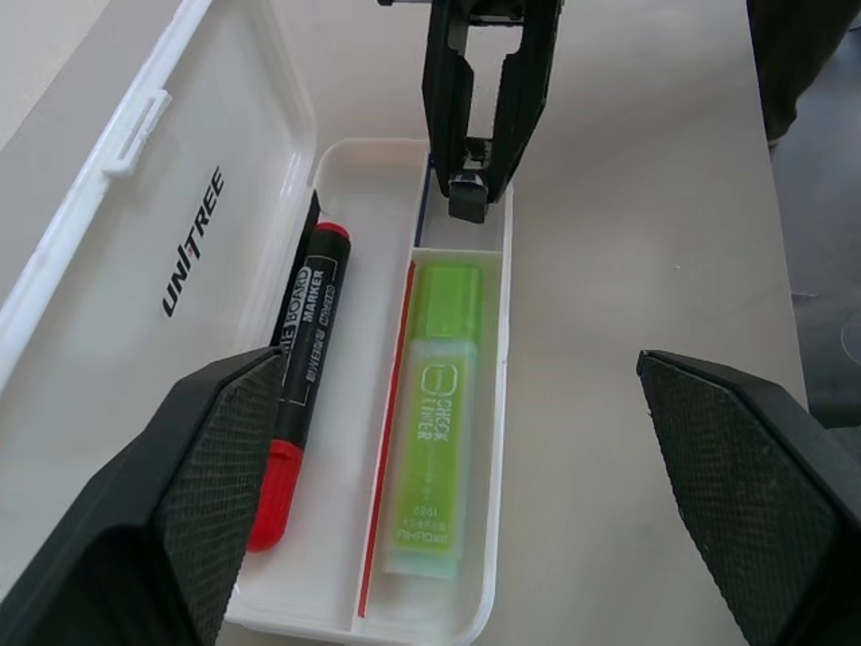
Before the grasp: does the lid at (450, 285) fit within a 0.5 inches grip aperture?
no
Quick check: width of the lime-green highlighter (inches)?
1.0 inches
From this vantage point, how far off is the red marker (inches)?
7.4 inches
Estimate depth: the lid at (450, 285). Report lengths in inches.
7.7 inches
